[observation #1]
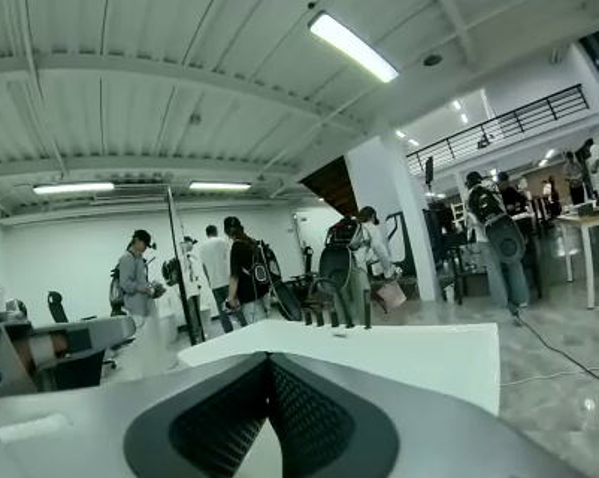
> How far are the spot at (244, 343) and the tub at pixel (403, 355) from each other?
I get 0.91 meters.
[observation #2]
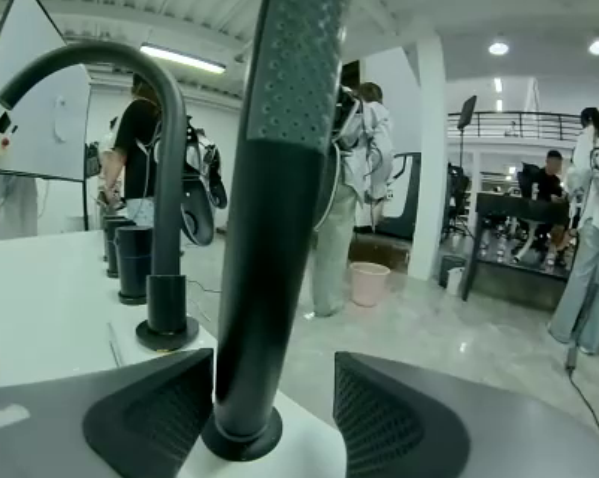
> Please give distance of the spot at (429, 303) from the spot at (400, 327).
The distance is about 0.51 meters.
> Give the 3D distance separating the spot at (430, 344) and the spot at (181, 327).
Approximately 1.34 meters.
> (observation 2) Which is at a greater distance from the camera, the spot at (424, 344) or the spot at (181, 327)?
Probably the spot at (424, 344).
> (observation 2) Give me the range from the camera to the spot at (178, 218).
The spot at (178, 218) sits about 0.18 meters away.
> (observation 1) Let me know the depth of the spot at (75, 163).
The spot at (75, 163) sits about 2.04 meters away.
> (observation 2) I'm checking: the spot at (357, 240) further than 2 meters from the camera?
Yep
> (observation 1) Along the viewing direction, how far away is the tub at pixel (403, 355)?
The depth is 0.84 meters.
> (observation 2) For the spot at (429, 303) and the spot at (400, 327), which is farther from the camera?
I think the spot at (429, 303).
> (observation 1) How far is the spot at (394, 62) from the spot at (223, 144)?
Just about 2.50 meters.
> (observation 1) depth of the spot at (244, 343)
Its depth is about 1.28 meters.
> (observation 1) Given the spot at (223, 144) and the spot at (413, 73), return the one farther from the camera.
That would be the spot at (223, 144).
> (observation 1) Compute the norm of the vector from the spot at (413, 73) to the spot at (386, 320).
Just about 3.10 meters.
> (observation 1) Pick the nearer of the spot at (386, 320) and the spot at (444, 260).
The spot at (386, 320) is closer to the camera.
